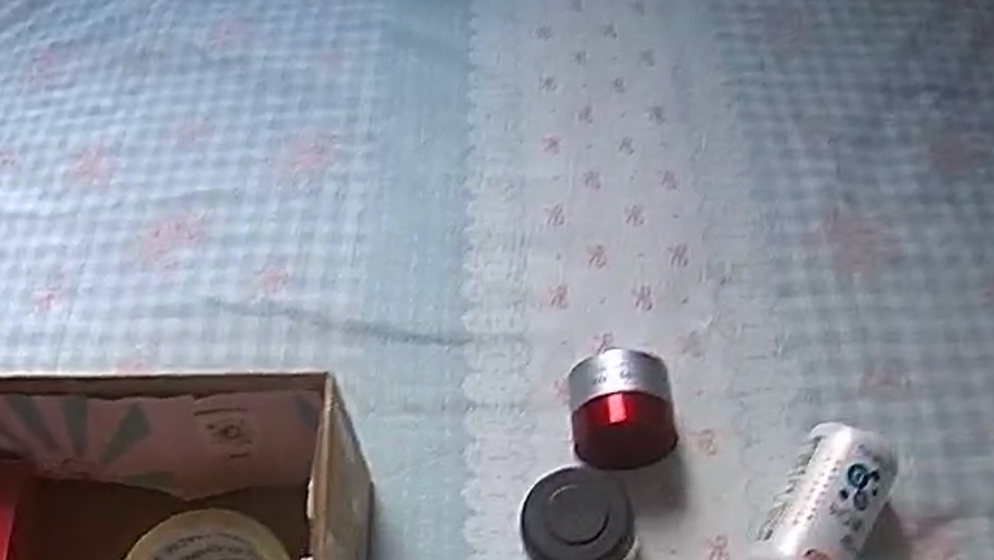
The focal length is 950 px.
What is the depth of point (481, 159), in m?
0.605
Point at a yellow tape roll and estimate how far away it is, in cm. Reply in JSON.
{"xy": [197, 540], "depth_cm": 44.0}
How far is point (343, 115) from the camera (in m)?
0.632
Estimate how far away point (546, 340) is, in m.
0.533
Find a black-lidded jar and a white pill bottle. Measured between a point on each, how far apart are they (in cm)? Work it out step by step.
Black-lidded jar: at (576, 520), depth ≈ 43.0 cm
White pill bottle: at (817, 526), depth ≈ 42.4 cm
Gap across the image ≈ 11.1 cm
Depth gap = 43.0 − 42.4 = 0.6 cm
Straight-line distance = √(gap across the image² + depth gap²) = √(11.1² + 0.6²) = 11.1 cm
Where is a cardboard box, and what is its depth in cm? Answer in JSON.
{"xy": [120, 456], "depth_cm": 45.2}
